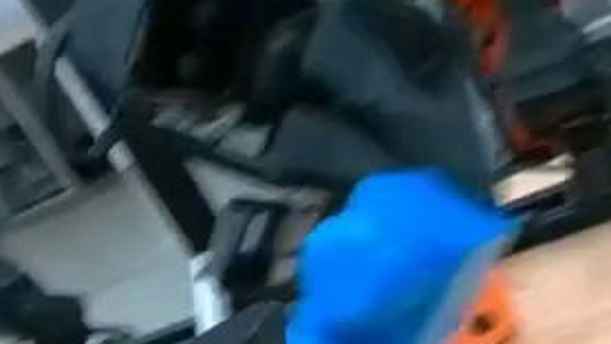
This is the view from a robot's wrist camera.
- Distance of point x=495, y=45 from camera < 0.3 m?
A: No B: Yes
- A
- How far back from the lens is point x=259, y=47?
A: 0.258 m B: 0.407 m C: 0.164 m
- A
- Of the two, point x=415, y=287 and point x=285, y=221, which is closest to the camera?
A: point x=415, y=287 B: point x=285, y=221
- A
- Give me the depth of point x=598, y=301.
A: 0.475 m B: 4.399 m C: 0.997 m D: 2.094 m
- A
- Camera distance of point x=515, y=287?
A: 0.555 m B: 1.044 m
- A
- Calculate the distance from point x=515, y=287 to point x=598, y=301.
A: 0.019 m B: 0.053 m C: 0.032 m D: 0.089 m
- D
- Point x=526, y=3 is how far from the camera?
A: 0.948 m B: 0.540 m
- B
